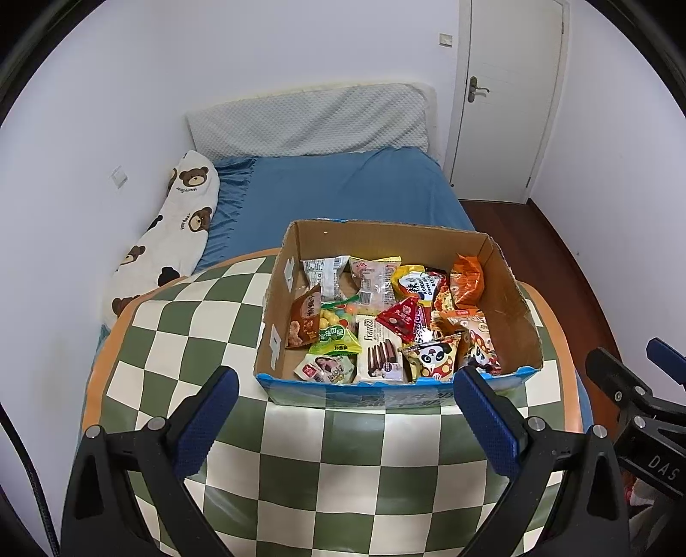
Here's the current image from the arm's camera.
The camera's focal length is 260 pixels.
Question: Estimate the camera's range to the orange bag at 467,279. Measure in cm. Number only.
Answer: 37.3

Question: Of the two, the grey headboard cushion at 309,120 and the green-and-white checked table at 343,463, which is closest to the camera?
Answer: green-and-white checked table

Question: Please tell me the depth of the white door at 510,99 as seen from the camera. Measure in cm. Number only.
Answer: 109.8

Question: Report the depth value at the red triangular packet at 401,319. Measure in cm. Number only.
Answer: 33.7

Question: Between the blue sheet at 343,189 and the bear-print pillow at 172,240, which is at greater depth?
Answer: blue sheet

